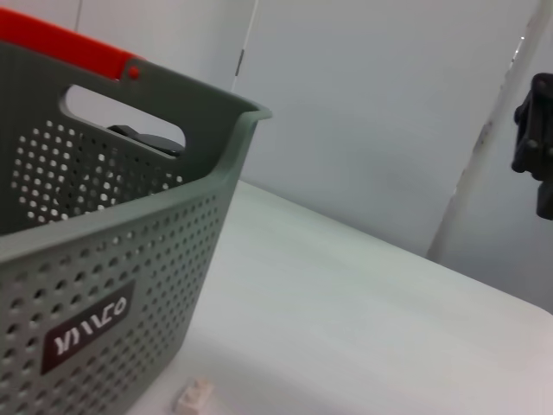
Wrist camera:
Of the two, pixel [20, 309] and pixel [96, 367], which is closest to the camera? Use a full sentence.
Depth-wise, of pixel [20, 309] and pixel [96, 367], the nearer is pixel [20, 309].
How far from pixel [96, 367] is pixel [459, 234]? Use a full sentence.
The vector from pixel [459, 234] to pixel [96, 367] has a length of 0.684 m.
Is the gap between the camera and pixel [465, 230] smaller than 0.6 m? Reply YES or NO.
NO.
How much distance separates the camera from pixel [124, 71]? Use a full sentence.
The estimated depth of pixel [124, 71] from the camera is 0.401 m.
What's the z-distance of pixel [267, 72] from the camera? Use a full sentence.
The depth of pixel [267, 72] is 0.841 m.
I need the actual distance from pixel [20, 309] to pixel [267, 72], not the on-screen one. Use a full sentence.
Pixel [267, 72] lies at a distance from pixel [20, 309] of about 0.712 m.
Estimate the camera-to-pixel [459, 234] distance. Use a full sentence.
In this image, the depth of pixel [459, 234] is roughly 0.819 m.
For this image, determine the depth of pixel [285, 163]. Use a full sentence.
Seen from the camera, pixel [285, 163] lies at a depth of 0.866 m.
